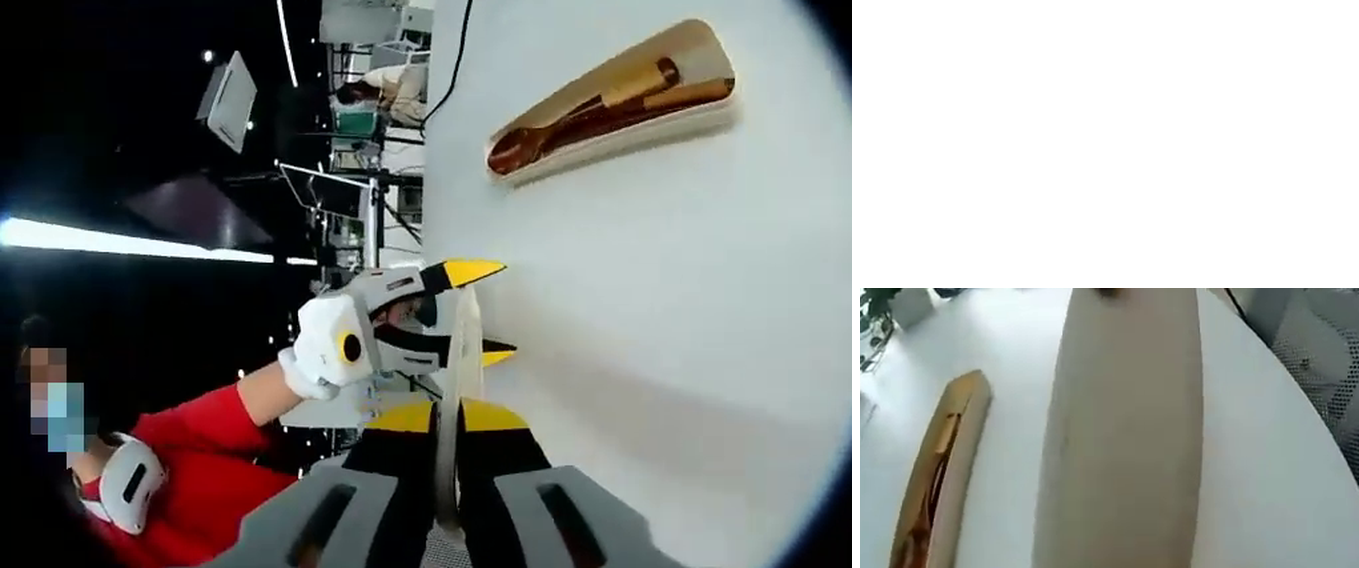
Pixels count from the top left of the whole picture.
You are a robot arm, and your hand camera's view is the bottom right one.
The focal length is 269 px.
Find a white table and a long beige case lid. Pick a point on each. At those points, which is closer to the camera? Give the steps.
White table: pixel (1289, 521), depth ≈ 13.0 cm
Long beige case lid: pixel (1117, 483), depth ≈ 7.8 cm
Depths: 7.8 < 13.0
Closer to the camera: long beige case lid
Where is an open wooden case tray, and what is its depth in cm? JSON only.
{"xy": [939, 496], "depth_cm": 17.3}
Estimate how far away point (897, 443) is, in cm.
24.9
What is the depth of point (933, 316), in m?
0.533
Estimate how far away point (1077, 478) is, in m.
0.077
